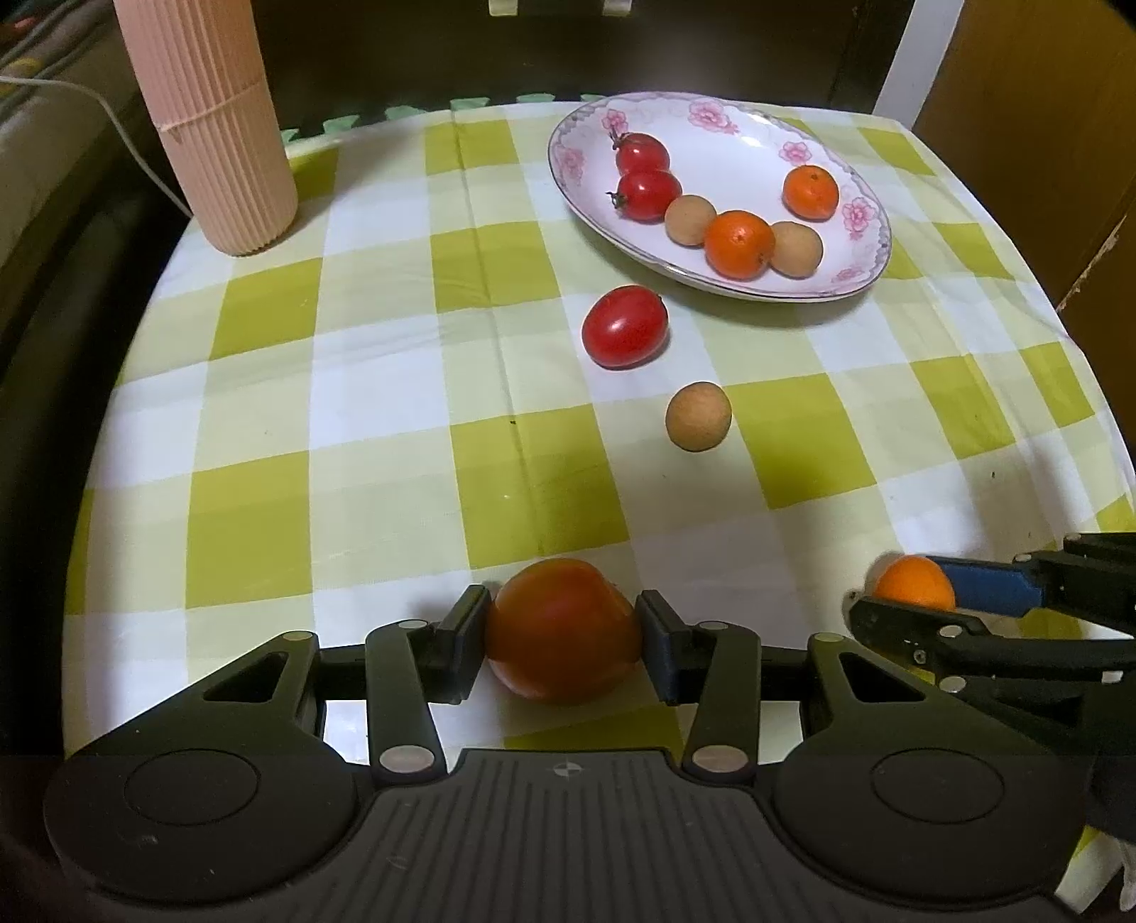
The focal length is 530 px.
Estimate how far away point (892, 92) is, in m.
0.610
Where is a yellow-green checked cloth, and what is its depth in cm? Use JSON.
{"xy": [356, 421], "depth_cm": 19.3}
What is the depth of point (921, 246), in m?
0.265
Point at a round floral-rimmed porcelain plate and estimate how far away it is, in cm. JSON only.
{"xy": [731, 155], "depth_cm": 27.0}
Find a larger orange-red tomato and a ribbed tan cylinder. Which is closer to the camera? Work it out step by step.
Larger orange-red tomato: pixel (561, 632), depth ≈ 12.5 cm
Ribbed tan cylinder: pixel (231, 107), depth ≈ 15.2 cm
Compare the depths: 12.5 < 15.2
Answer: larger orange-red tomato
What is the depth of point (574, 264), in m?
0.234
